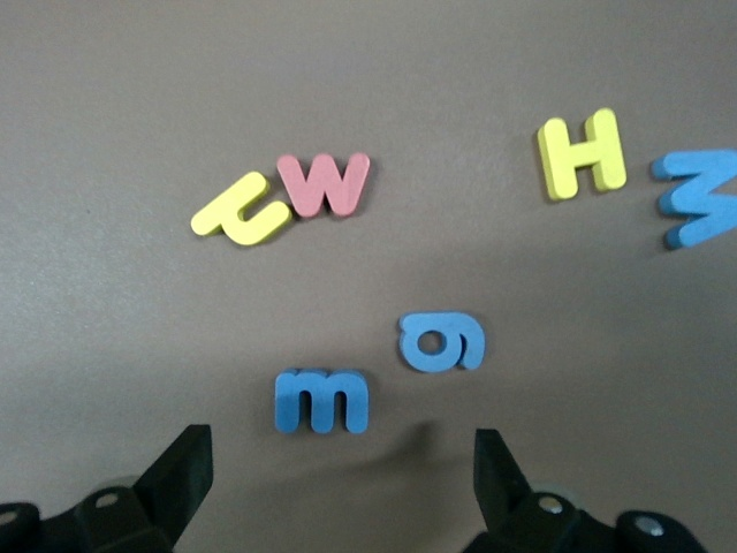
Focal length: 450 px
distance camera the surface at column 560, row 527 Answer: approximately 9.6 cm
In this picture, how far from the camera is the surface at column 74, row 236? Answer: approximately 17.6 cm
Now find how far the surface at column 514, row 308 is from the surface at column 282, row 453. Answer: approximately 11.3 cm
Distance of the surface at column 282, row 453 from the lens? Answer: approximately 18.2 cm
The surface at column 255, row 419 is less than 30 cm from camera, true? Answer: yes
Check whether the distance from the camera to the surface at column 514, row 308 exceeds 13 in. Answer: no
